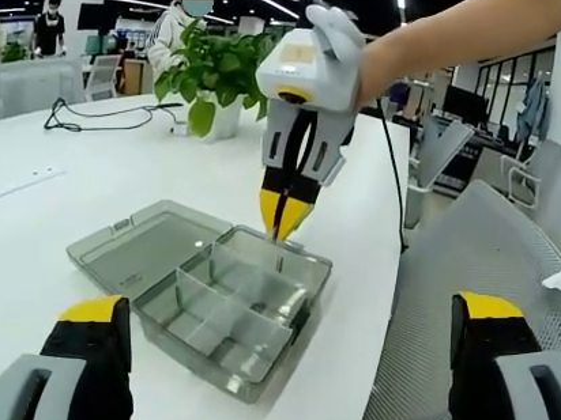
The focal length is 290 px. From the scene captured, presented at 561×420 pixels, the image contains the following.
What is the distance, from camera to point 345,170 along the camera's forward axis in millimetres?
681

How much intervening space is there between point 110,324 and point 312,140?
21.1 centimetres

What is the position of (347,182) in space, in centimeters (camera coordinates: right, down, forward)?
(14.8, -5.8, 61.6)

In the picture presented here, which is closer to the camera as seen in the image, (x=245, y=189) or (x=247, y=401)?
(x=247, y=401)

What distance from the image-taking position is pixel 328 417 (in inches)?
7.06

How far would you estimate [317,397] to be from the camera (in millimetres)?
196

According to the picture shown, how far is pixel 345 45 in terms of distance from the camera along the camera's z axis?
166 mm

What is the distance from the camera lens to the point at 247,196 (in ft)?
1.581

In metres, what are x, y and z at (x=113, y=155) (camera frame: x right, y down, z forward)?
(-0.353, -0.105, 0.524)

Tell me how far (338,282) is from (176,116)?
78.7cm

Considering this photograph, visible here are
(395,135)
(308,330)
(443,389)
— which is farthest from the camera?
(395,135)

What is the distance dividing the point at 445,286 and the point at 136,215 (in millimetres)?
362

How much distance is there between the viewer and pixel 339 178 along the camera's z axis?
2.053 ft

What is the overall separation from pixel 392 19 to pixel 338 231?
19.458 feet

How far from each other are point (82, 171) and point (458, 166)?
329.0 centimetres

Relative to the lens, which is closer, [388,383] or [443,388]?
[443,388]

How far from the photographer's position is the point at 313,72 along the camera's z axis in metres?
0.175

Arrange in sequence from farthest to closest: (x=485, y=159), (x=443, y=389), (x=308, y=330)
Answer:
(x=485, y=159) → (x=308, y=330) → (x=443, y=389)

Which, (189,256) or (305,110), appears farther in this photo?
(189,256)

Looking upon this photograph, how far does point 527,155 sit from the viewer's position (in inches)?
78.36

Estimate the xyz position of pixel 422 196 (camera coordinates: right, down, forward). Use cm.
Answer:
(65.2, -4.9, 120.2)

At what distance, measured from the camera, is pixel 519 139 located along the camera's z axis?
6.776ft

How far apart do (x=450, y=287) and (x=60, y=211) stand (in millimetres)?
504
